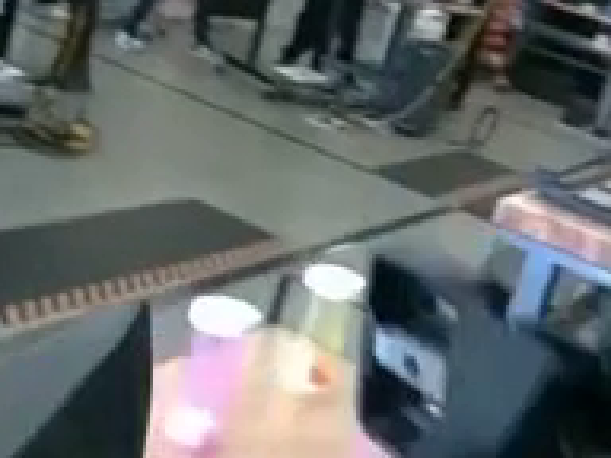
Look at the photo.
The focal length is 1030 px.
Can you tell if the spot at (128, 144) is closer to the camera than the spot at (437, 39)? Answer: Yes.
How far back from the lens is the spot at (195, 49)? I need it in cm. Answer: The depth of the spot at (195, 49) is 645 centimetres.
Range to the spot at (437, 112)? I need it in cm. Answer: Looking through the camera, the spot at (437, 112) is about 601 centimetres away.
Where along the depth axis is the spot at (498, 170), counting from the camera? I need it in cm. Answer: In camera coordinates, the spot at (498, 170) has a depth of 565 centimetres.
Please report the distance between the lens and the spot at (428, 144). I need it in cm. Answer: Seen from the camera, the spot at (428, 144) lies at a depth of 575 centimetres.
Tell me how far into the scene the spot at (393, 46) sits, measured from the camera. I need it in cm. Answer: The spot at (393, 46) is at a depth of 599 centimetres.
